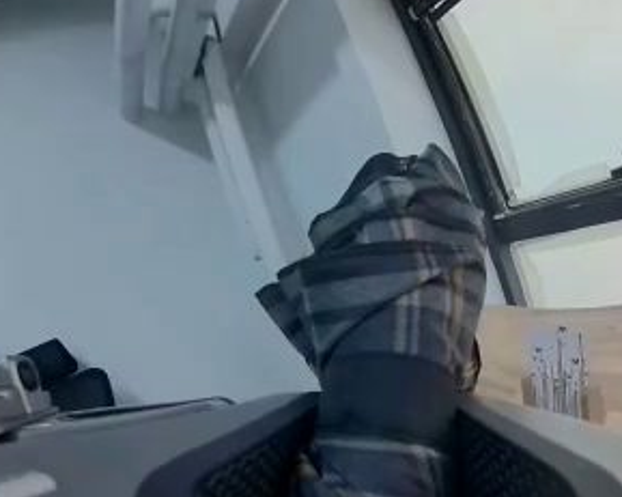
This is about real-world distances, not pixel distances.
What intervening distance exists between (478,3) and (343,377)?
1.10m

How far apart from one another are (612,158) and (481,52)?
50.3 cm

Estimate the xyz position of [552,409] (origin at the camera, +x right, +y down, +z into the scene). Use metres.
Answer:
(0.287, 0.209, 0.307)

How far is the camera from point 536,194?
809 mm

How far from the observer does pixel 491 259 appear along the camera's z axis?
906 millimetres

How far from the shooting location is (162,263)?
1.56m

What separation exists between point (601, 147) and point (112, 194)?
1927 mm

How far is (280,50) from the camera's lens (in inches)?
45.28

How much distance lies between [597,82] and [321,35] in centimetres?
81.6

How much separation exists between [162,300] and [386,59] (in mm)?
1391

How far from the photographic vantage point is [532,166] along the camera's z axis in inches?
31.15

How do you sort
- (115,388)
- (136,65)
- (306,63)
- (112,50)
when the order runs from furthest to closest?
(112,50) → (115,388) → (136,65) → (306,63)

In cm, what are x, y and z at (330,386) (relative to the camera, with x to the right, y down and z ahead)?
(0.5, 4.3, 9.8)

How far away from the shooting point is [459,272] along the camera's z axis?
9.8cm

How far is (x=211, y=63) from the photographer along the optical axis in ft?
4.15

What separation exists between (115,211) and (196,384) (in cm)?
89.2

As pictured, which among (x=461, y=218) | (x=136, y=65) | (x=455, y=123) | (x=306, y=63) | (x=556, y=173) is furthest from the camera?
(x=136, y=65)

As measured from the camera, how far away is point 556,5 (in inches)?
21.61

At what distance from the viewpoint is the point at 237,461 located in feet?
0.24

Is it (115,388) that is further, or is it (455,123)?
(115,388)

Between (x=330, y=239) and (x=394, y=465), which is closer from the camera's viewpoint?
(x=394, y=465)

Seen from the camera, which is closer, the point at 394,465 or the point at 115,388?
the point at 394,465

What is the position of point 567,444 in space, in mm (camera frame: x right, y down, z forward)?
(59, 50, 56)
